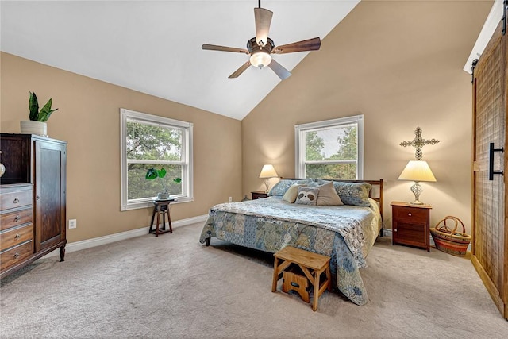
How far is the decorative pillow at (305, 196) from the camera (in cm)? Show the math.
Endpoints: (296, 196), (318, 196)
Actual size ≈ 33.3 cm
Size in the image = 318 - 296 = 22 px
Focal length ≈ 220 px
Depth = focal length · actual size / size in the image = 220 · 33.3 / 22 = 333.0 cm
